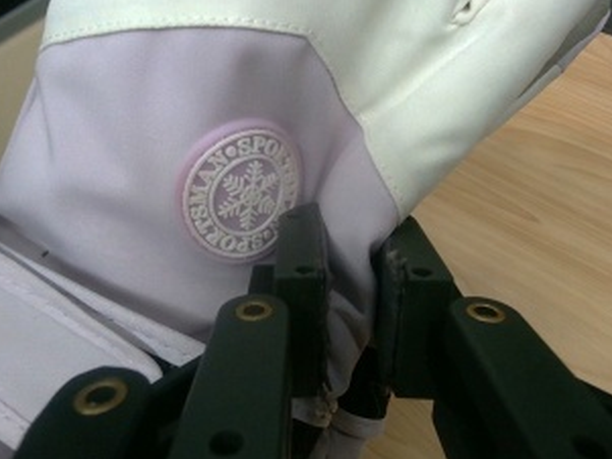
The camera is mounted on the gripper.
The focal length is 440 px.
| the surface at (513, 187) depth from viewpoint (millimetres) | 284 |
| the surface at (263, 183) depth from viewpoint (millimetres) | 87 |
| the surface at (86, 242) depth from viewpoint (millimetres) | 86 |
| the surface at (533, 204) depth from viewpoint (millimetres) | 277 |
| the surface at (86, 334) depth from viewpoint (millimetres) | 81 |
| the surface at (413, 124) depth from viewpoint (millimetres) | 83 |
